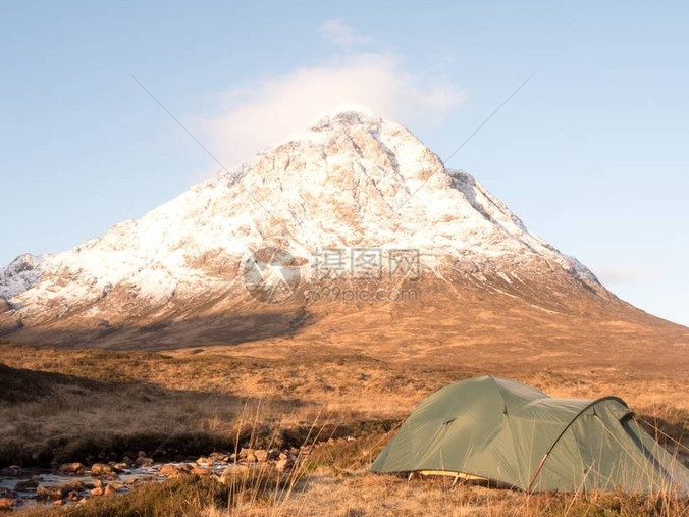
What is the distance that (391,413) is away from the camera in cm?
2758

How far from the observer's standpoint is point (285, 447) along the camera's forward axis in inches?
818

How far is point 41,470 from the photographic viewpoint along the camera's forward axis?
1565 cm

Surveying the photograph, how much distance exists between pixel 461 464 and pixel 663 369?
61.6m

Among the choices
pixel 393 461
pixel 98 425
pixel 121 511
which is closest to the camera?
pixel 121 511

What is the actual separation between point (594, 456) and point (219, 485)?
7.35 meters

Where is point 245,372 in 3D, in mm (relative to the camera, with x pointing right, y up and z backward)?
(-7006, -8097, -41321)

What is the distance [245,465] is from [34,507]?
5.67 meters

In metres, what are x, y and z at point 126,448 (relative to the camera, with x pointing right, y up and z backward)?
(-7.10, -6.21, -18.99)

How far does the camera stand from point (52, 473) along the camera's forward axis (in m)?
15.1

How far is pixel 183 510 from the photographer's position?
31.1 feet

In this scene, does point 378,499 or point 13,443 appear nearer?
point 378,499

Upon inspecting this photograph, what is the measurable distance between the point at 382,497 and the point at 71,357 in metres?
39.1

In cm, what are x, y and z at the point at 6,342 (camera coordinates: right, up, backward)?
(-3031, -756, -5226)

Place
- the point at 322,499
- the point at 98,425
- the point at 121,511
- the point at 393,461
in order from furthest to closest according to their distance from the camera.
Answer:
1. the point at 98,425
2. the point at 393,461
3. the point at 322,499
4. the point at 121,511

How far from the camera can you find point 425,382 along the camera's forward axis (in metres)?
40.6

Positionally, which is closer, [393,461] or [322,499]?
[322,499]

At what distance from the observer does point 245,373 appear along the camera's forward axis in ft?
134

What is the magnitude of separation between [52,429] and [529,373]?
36.5 meters

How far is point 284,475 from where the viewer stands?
44.6ft

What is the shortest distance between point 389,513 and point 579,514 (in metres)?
3.13

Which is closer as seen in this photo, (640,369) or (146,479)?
(146,479)

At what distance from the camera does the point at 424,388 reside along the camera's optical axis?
1529 inches
